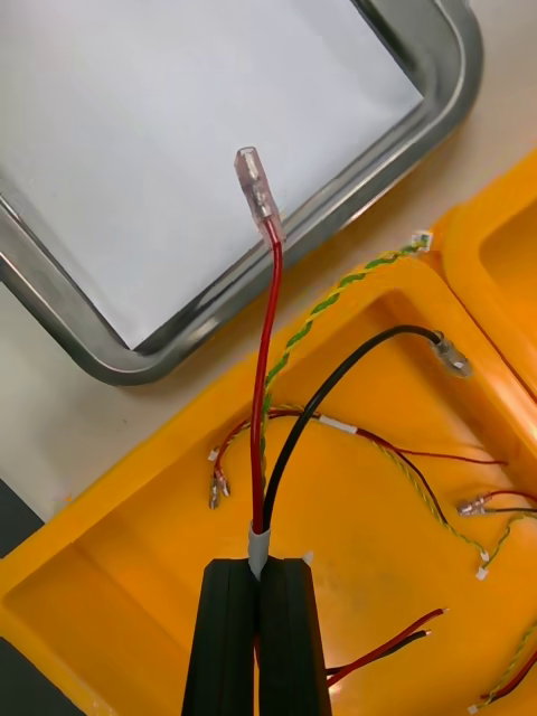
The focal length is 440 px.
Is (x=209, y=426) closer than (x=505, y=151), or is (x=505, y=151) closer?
(x=209, y=426)

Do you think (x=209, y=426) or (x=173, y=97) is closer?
(x=209, y=426)

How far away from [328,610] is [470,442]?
152 millimetres

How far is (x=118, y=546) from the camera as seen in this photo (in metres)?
0.307

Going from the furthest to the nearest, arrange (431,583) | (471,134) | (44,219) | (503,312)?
(431,583)
(44,219)
(471,134)
(503,312)

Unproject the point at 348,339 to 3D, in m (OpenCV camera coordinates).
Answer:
(0.053, -0.011, 0.260)

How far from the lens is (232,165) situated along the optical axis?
24.3 centimetres

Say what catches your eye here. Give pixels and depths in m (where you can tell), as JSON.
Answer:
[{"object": "red cable", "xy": [258, 401]}, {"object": "yellow bin", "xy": [135, 526], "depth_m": 0.302}]

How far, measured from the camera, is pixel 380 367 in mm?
263

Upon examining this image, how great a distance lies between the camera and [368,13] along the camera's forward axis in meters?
0.220

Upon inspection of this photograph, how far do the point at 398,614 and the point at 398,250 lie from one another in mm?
244

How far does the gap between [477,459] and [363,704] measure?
207mm

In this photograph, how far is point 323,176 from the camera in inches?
9.47

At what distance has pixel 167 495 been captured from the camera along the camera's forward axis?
29.4 cm

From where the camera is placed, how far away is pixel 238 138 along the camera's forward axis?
0.240 m

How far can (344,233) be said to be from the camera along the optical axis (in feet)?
0.820

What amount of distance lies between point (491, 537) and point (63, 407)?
0.292 metres

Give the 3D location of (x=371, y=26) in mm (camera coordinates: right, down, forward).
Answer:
(57, -169, 222)
